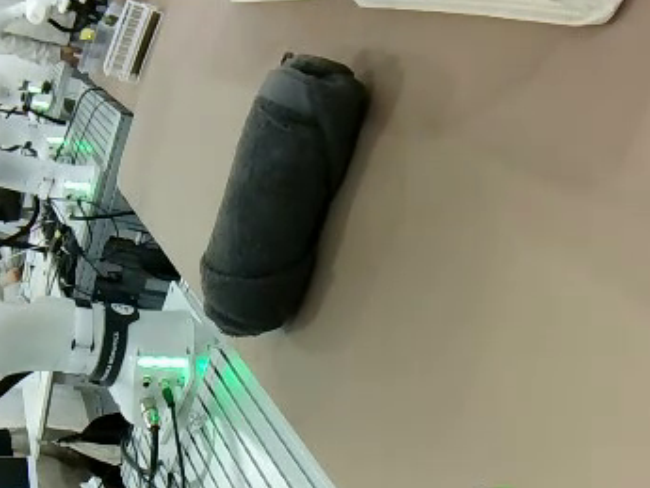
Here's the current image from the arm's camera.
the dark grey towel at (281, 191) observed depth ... 47 cm.
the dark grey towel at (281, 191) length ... 21 cm.
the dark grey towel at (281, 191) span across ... 8 cm.
